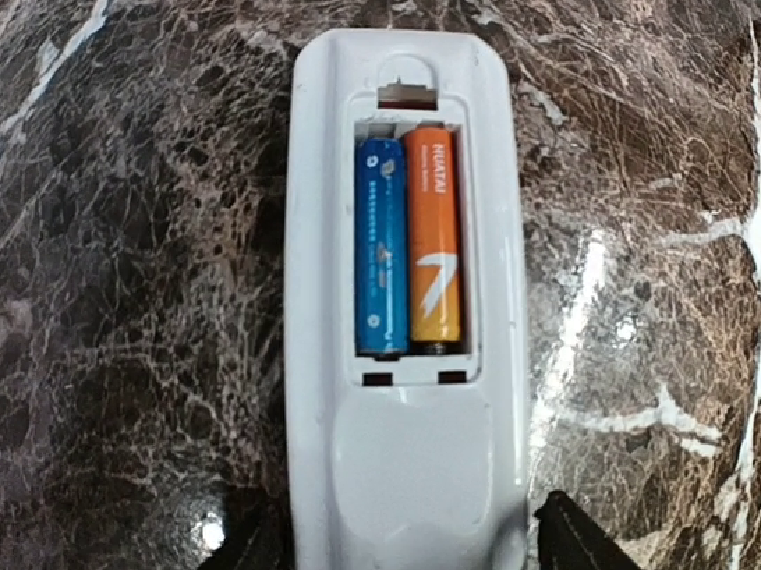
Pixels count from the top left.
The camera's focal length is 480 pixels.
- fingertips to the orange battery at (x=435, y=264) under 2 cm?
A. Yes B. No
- B
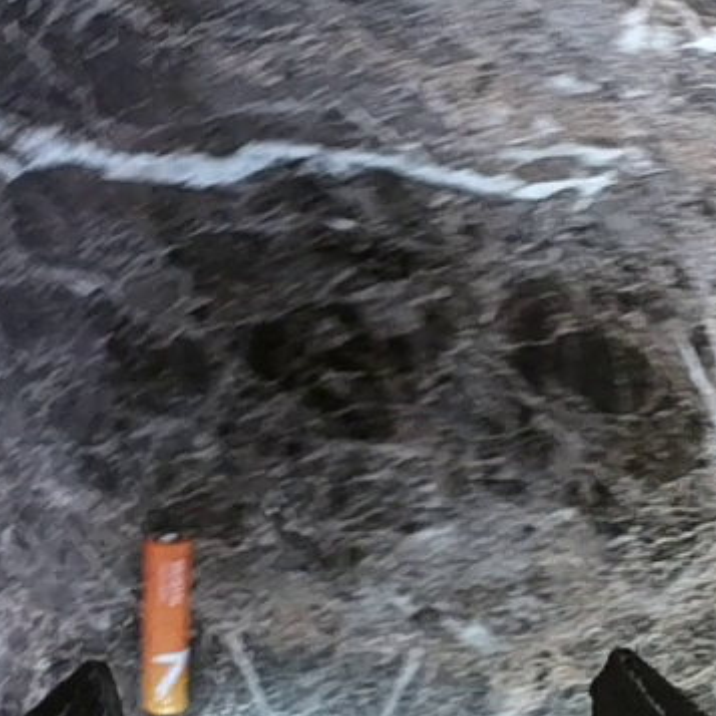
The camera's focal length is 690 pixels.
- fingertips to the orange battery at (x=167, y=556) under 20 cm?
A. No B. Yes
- B
